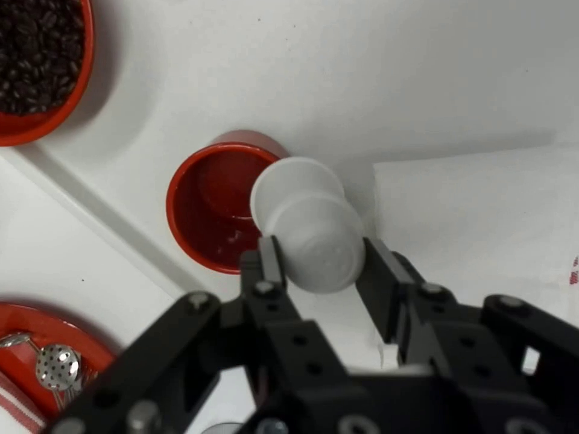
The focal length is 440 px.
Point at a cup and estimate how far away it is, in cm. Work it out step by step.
Location: (301, 211)
Edges: (279, 244), (348, 202)
Span in pixels = sqrt((348 - 279)^2 + (244 - 202)^2) = 81 px
Physical span ≈ 3.2 cm
Depth = focal length * physical span / span in pixels = 440 * 3.2 / 81 = 17.4 cm
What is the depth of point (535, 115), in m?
0.318
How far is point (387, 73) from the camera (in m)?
0.318
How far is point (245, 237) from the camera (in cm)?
35.3
